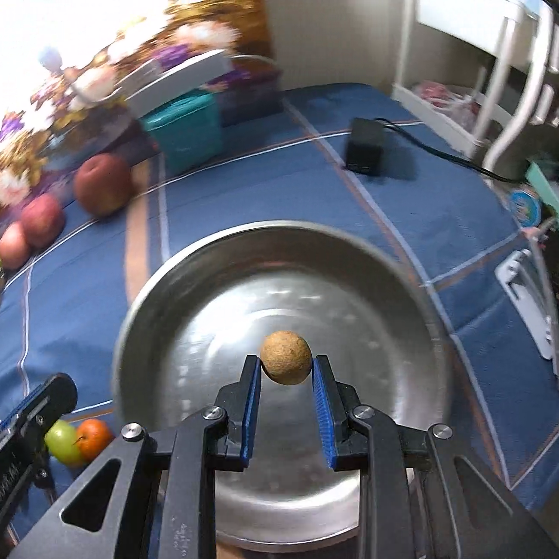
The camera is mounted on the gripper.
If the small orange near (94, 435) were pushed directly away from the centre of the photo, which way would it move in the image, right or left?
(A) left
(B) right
A
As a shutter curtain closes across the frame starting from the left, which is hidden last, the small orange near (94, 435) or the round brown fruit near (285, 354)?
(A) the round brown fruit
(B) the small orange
A
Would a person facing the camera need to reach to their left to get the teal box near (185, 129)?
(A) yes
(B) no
B
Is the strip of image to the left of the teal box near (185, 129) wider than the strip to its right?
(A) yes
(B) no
B
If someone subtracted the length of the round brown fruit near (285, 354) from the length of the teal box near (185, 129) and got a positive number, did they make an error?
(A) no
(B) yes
A
